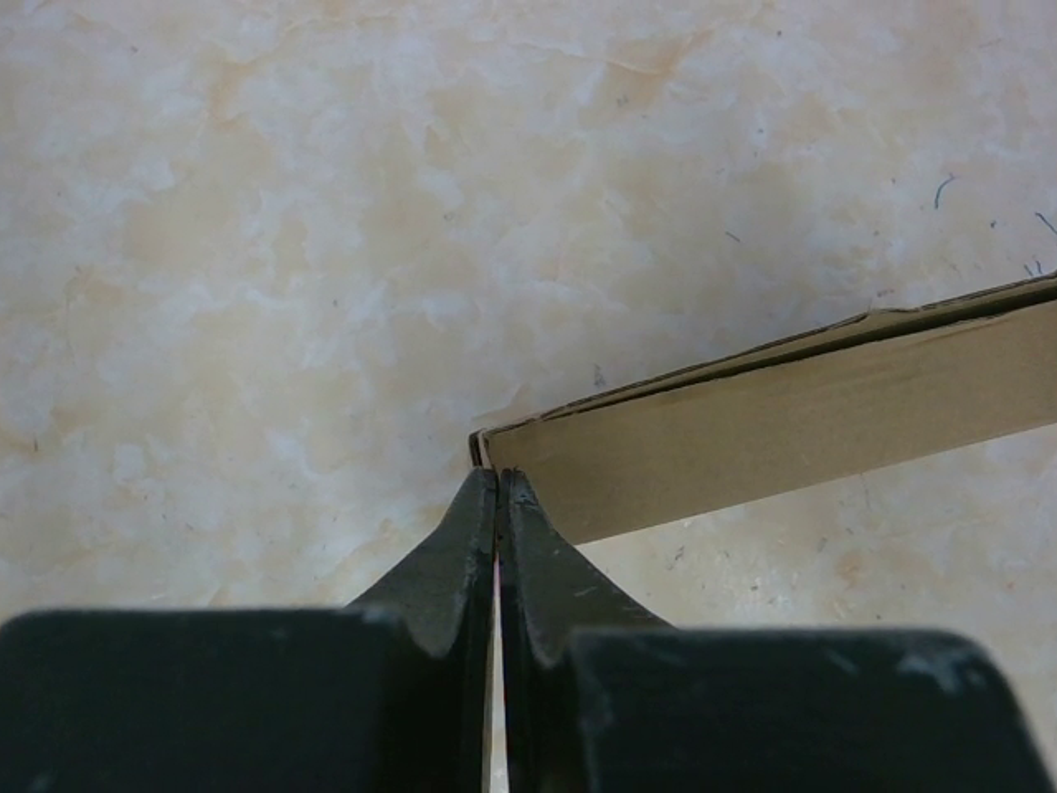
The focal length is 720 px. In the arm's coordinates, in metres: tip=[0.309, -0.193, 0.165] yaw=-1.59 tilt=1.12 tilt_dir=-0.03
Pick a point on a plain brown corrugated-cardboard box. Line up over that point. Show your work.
Plain brown corrugated-cardboard box: pixel (892, 387)
Where the gripper would land: (490, 533)
Offset right in the image ≈ 0.098 m
Offset up in the image ≈ 0.028 m
Image right, in the arm's axes = (cos(yaw), sin(yaw)) = (cos(-1.59), sin(-1.59)) = (-0.019, -1.000)
Image up, in the arm's axes = (-sin(yaw), cos(yaw)) = (1.000, -0.019)
Move = offset right * image right + offset up * image up = 0.098 * (-0.019, -1.000) + 0.028 * (1.000, -0.019) = (0.026, -0.099) m
Goal = tip + move = (0.309, -0.193) + (0.026, -0.099) = (0.335, -0.292) m
Length of the move = sqrt(0.026^2 + (-0.099)^2) = 0.102 m
Lined up before moving (within 0.02 m)? 0.102 >= 0.02, so no
